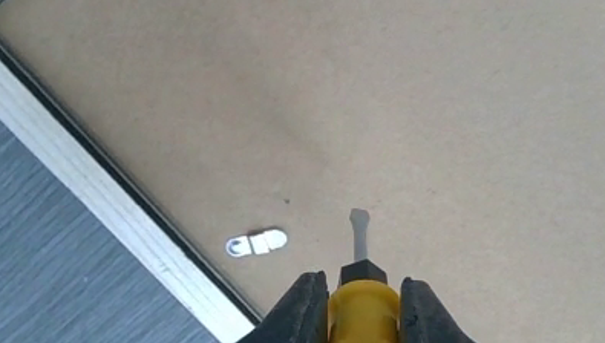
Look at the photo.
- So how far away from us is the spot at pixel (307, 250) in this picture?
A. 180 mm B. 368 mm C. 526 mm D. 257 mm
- D
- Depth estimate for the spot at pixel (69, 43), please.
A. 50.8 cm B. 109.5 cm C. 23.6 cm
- C
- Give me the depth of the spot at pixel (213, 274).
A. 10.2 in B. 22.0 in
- A
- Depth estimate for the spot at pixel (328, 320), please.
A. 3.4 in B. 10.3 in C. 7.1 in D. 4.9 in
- D
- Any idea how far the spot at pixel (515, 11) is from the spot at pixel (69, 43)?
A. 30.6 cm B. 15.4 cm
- B
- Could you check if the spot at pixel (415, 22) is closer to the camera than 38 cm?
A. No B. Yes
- B
